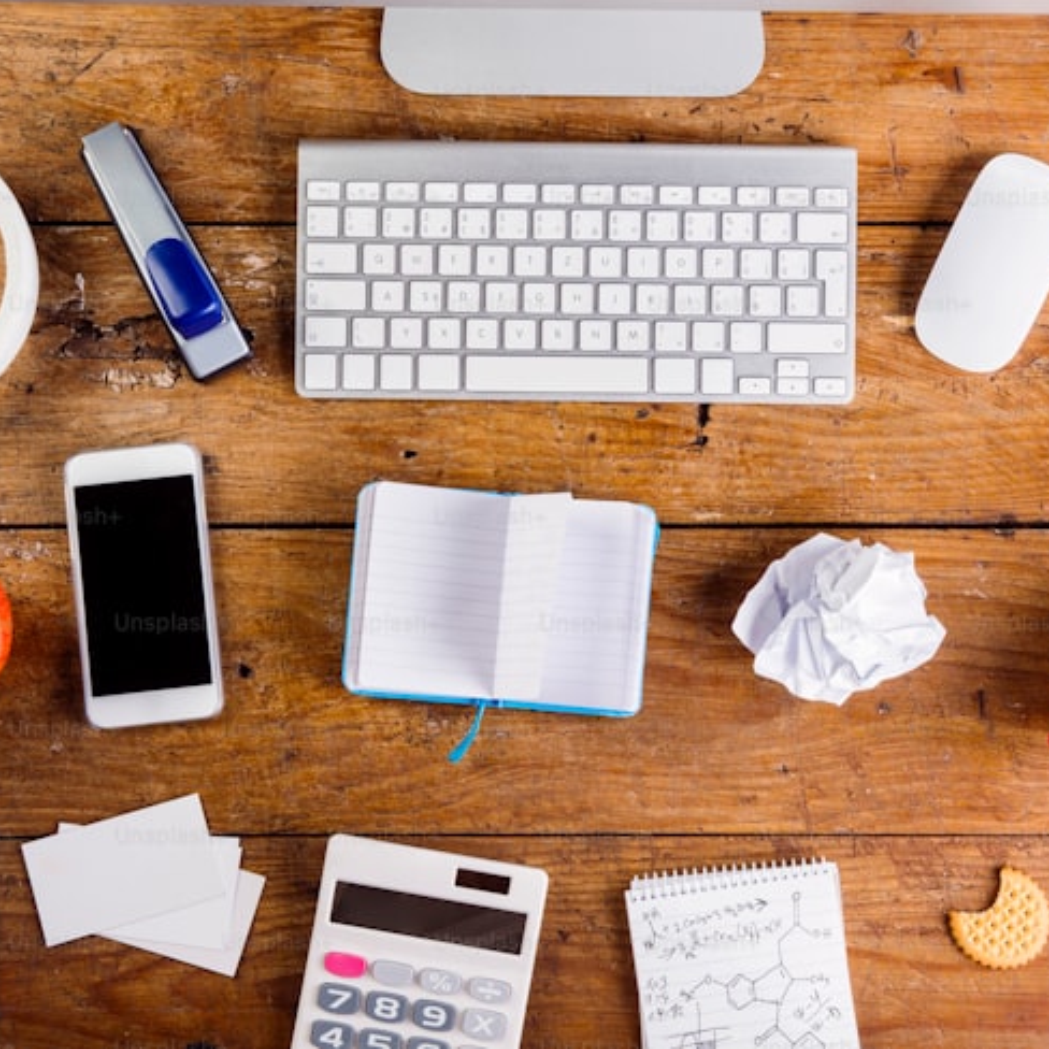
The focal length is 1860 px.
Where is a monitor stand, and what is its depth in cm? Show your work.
Position in the image: (572, 50)
Opposite edges: (379, 50), (762, 50)
Apparent span = 762 - 379 = 383 px
True span ~ 19.6 cm
Depth = focal length * true span / apparent span = 1860 * 19.6 / 383 = 95.2 cm
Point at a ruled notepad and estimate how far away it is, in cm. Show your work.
Position in the image: (499, 598)
Opposite edges: (349, 587), (645, 609)
Apparent span = sqrt((645 - 349)**2 + (609 - 587)**2) = 297 px
True span ~ 14.8 cm
Depth = focal length * true span / apparent span = 1860 * 14.8 / 297 = 92.7 cm
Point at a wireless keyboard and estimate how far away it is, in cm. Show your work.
Position in the image: (575, 274)
Opposite edges: (295, 269), (854, 274)
Apparent span = sqrt((854 - 295)**2 + (274 - 269)**2) = 559 px
True span ~ 28.3 cm
Depth = focal length * true span / apparent span = 1860 * 28.3 / 559 = 94.2 cm
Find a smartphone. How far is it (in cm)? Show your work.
Position in the image: (142, 585)
Opposite edges: (130, 448), (155, 723)
Apparent span = sqrt((155 - 130)**2 + (723 - 448)**2) = 276 px
True span ~ 13.8 cm
Depth = focal length * true span / apparent span = 1860 * 13.8 / 276 = 93.0 cm
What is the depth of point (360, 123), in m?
0.971
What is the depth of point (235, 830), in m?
0.936
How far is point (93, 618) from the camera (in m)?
0.927
